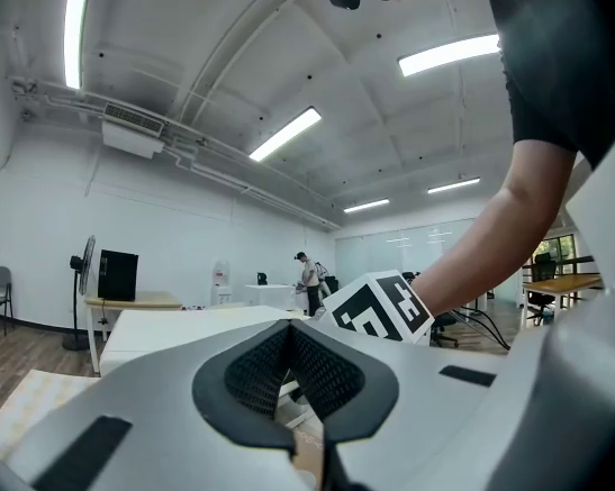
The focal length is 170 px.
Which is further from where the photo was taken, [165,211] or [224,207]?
[224,207]

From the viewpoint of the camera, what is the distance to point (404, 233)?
458.0 centimetres

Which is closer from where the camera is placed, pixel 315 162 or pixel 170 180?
pixel 170 180

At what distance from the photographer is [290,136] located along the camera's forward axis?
1865 mm

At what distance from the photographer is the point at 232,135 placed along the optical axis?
2.54 meters

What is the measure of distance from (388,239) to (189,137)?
17.331ft

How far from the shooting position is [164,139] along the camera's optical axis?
5.534 feet

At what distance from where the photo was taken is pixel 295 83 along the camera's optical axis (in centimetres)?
176.0

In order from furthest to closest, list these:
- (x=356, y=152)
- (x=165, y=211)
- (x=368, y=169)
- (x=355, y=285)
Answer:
(x=368, y=169) > (x=356, y=152) > (x=165, y=211) > (x=355, y=285)

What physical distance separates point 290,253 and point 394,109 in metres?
3.72

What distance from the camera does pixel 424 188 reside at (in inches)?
170.03

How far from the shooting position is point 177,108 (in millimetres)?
1534

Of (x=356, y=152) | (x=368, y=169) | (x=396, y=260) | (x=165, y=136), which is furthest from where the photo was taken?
(x=396, y=260)

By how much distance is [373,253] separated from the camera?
5.01 metres

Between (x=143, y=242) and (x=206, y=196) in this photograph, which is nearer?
(x=143, y=242)

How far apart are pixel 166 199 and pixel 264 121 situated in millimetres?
2108

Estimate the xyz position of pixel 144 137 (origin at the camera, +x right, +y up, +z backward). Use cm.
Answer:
(-211.5, 142.1, -137.7)

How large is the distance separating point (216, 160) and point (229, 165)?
0.30 m

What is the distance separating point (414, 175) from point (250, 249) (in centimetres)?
445.6

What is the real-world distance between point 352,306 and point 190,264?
305.0cm

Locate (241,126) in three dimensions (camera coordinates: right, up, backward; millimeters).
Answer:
(-1097, 2054, -2374)

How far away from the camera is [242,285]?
10.349ft

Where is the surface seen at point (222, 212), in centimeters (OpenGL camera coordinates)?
(-163.0, 62.1, -295.5)
